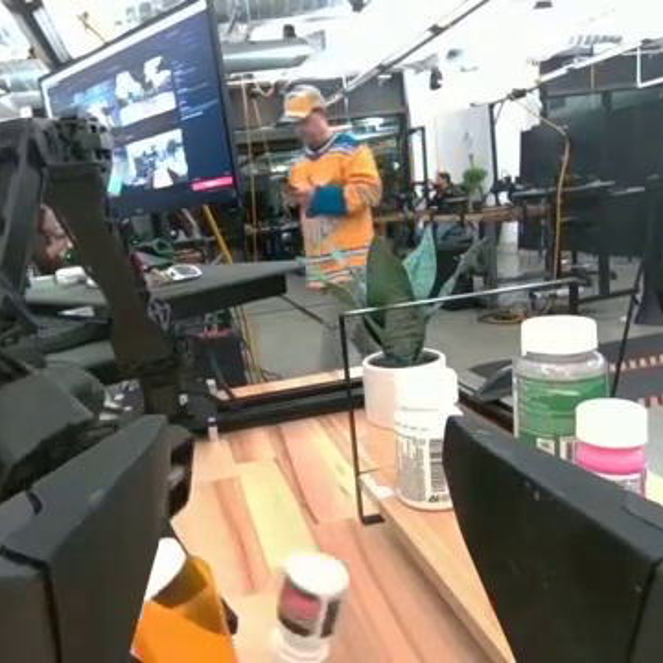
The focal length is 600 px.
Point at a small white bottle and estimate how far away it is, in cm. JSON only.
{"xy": [428, 402], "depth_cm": 40.5}
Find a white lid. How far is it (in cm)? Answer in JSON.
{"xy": [612, 417], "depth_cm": 34.9}
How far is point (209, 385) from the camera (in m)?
0.798
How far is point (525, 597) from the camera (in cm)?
8.0
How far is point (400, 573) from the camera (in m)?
0.424
